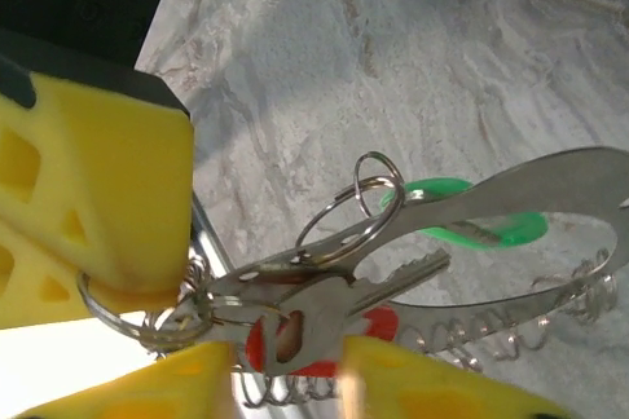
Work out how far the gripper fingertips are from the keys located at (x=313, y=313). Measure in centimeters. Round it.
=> Close to 2 cm.
